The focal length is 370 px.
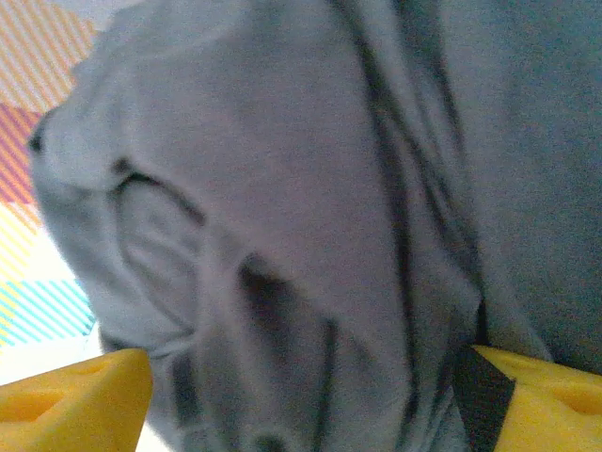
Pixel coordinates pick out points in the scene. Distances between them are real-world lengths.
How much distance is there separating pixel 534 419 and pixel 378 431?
0.110 feet

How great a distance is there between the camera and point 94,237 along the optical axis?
15.4 cm

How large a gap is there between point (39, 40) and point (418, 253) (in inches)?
14.04

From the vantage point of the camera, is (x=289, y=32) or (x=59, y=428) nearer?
(x=59, y=428)

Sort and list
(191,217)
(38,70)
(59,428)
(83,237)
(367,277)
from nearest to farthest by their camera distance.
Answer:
1. (59,428)
2. (367,277)
3. (191,217)
4. (83,237)
5. (38,70)

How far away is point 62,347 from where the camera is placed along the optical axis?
0.45m

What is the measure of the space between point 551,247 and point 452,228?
20 millimetres

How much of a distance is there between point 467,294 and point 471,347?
1.3 cm

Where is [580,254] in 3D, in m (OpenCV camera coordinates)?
(0.060, 0.006, 0.077)

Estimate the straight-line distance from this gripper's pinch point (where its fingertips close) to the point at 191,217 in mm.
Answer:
61

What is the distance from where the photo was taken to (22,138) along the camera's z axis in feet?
1.05

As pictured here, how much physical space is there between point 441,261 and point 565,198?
1.13 inches

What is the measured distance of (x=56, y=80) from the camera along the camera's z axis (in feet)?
1.05

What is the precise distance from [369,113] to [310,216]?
2.9cm

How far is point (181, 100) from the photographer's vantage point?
0.09m

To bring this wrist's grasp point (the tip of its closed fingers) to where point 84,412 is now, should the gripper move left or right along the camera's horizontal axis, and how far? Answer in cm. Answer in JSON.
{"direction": "left", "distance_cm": 4.0}

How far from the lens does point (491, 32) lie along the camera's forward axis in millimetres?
82

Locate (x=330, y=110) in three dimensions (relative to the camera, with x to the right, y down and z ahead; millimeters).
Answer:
(8, -28, 88)

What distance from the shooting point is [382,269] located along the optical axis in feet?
0.27

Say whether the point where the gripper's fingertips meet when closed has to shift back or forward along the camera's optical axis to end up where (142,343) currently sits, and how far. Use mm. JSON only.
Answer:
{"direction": "forward", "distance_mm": 49}

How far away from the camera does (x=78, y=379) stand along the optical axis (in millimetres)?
73

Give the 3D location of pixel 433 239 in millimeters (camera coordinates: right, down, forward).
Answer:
(31, 3, 84)

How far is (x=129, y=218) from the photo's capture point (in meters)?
0.14

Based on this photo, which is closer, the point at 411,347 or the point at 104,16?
the point at 411,347

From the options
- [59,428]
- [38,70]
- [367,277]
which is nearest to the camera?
[59,428]

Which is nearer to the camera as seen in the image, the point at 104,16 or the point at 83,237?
the point at 83,237

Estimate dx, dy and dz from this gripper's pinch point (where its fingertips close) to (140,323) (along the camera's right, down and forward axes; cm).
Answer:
(-6.1, 0.1, 4.6)
